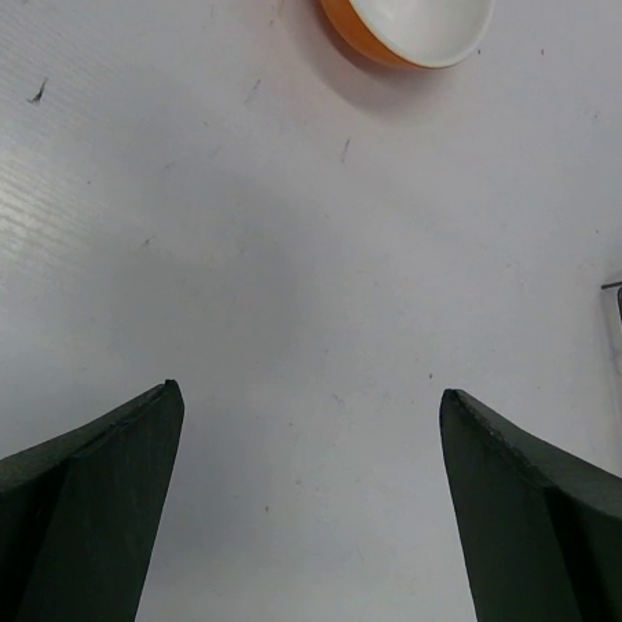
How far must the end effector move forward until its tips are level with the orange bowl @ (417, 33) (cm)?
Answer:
27.3 cm.
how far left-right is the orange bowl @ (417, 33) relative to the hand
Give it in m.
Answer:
0.056 m to the right.
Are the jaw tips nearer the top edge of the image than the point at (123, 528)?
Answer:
Yes.
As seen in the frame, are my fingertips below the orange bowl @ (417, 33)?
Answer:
Yes.
